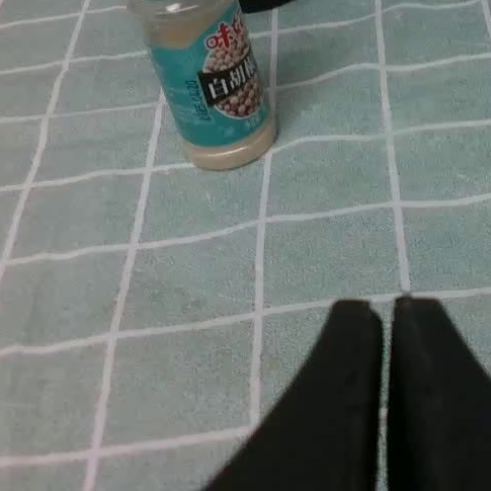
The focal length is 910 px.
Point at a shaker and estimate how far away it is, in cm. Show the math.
Position in the image: (198, 30)
Edge pixels: (145, 42), (240, 11)
Span in pixels = √((240 − 145)² + (42 − 11)²) = 100 px
Physical span ≈ 3.4 cm
Distance = focal length × physical span ÷ span in pixels = 910 × 3.4 ÷ 100 = 30.9 cm
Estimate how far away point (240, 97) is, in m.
0.333
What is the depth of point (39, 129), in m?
0.385
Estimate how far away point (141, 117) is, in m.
0.381
